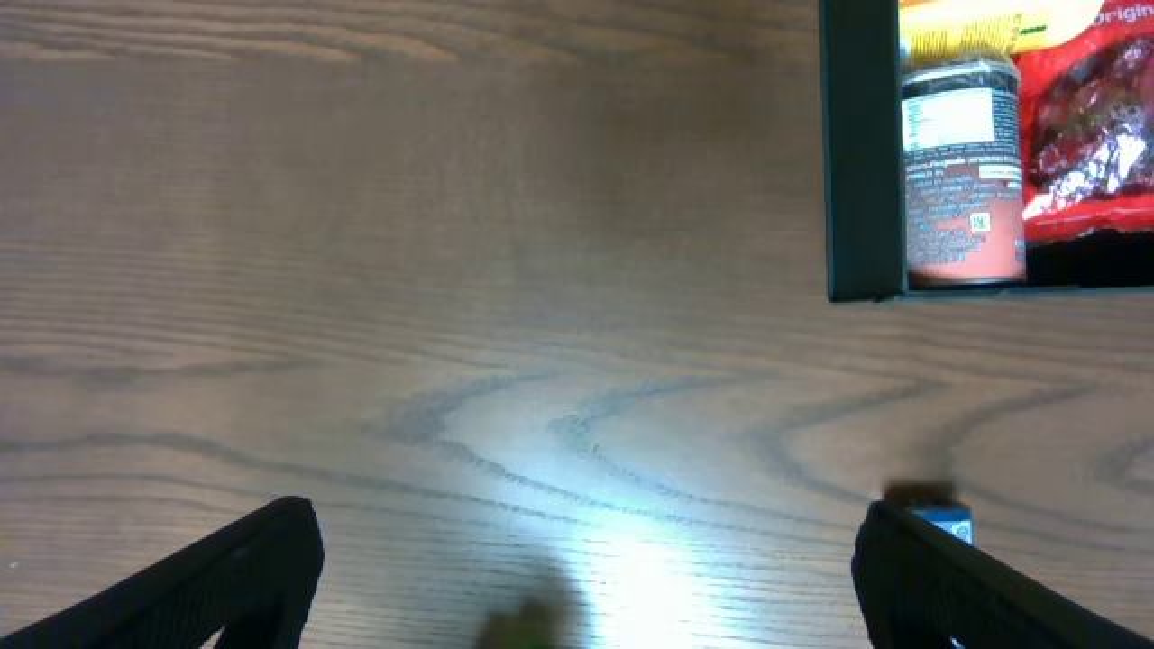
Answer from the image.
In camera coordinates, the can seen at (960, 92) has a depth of 26.5 cm.
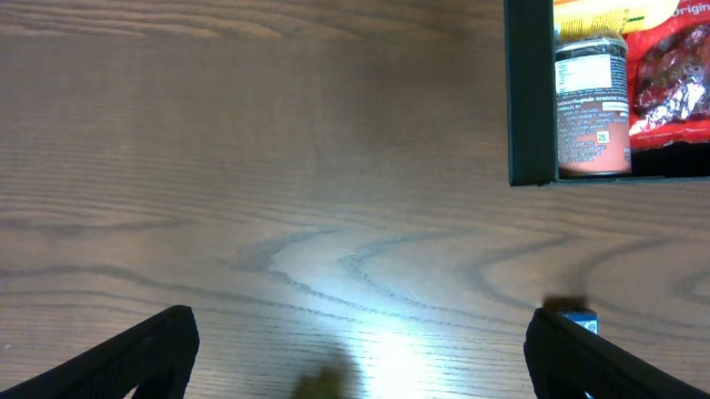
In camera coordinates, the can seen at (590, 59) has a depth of 26.5 cm.
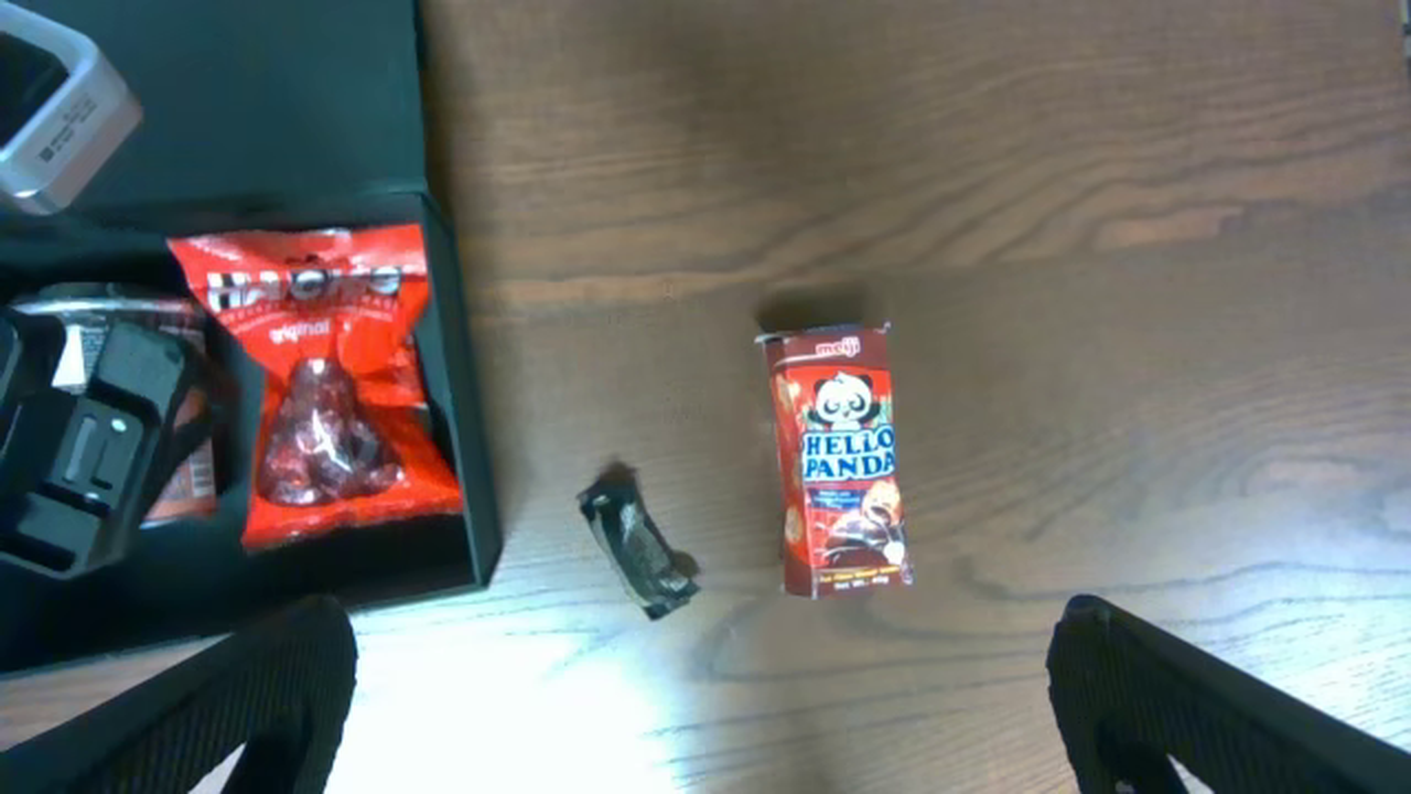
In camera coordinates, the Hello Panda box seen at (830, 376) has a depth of 37.7 cm.
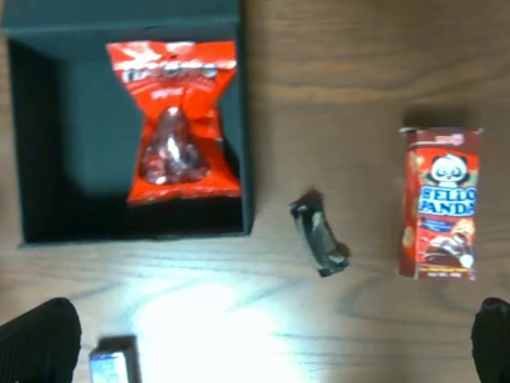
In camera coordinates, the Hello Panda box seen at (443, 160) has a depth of 36.9 cm.
